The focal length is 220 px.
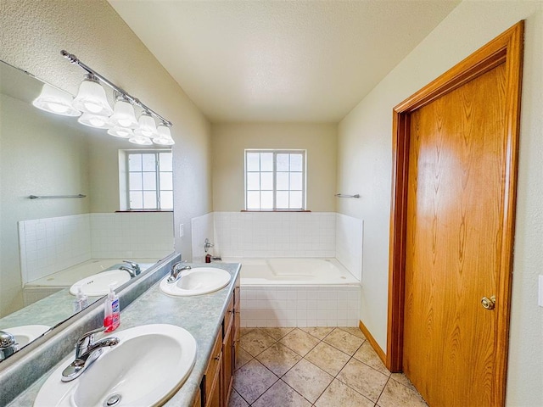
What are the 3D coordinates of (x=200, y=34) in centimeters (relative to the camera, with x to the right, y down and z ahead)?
(-45, -107, 137)

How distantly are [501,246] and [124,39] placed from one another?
2258mm

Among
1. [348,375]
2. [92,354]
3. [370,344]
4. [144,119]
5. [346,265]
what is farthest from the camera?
[346,265]

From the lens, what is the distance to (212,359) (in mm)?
1007

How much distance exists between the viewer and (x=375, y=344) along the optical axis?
2020 millimetres

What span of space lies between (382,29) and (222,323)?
6.70ft

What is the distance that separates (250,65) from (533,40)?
154 centimetres

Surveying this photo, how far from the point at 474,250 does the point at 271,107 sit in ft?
7.51

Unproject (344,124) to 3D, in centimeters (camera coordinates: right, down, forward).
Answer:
(100, -108, 294)

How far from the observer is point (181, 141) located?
2.11 m

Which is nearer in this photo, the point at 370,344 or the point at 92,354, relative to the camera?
the point at 92,354

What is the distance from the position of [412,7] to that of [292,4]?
661 mm

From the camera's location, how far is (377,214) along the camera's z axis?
2037 mm

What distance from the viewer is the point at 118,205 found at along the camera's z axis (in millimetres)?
1283

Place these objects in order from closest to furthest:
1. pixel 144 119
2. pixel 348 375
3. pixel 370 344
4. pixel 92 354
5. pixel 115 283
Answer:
pixel 92 354 → pixel 115 283 → pixel 144 119 → pixel 348 375 → pixel 370 344

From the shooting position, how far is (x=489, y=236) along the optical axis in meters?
1.08

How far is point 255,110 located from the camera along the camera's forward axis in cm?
270

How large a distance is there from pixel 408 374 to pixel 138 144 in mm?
2686

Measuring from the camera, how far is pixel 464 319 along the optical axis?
4.03 ft

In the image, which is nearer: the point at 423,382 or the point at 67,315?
the point at 67,315

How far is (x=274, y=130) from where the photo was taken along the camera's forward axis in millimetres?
3227

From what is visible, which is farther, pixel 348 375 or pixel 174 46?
pixel 348 375

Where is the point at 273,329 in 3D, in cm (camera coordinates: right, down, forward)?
(2, 137, 234)
